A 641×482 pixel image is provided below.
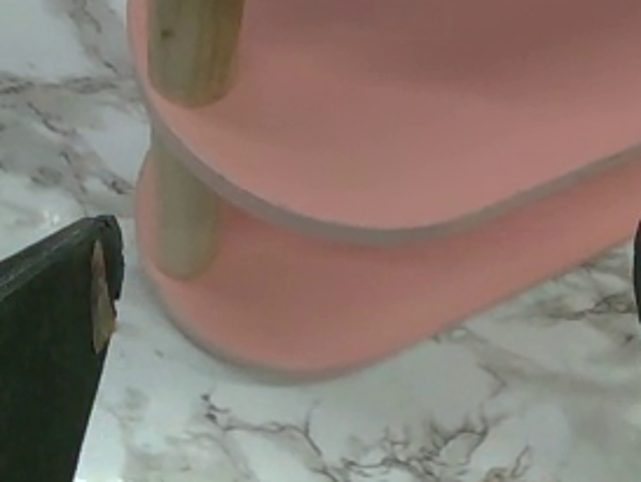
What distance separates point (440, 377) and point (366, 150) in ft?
0.695

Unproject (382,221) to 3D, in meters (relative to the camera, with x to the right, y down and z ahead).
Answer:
(0.022, -0.007, 0.317)

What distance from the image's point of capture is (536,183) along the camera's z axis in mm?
332

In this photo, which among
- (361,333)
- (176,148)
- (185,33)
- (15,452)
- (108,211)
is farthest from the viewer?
(108,211)

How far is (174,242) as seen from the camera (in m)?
0.437

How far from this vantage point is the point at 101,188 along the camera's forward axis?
516mm

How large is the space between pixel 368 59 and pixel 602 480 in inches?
11.06

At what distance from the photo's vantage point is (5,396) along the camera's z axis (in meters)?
0.117

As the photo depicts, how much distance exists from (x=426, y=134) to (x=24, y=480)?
23.3cm

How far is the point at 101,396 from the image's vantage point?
1.561 ft

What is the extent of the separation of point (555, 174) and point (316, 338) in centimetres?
18.0

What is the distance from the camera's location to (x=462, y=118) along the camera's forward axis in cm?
33.8

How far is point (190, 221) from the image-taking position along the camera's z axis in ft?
1.365

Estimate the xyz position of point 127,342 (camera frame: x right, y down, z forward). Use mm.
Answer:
(-97, 50, 487)

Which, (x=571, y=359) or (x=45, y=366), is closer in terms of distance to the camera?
(x=45, y=366)

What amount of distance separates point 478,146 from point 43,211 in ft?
0.883

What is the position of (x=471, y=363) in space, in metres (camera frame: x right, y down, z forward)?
(0.084, 0.066, 0.509)

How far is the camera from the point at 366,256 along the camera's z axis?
49.3 cm

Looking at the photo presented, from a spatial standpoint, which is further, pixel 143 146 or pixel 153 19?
pixel 143 146

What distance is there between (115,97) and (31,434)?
0.437 m

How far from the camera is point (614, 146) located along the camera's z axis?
0.343 meters

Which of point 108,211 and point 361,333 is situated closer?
point 361,333

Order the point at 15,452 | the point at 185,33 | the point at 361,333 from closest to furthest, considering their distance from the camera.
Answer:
the point at 15,452, the point at 185,33, the point at 361,333
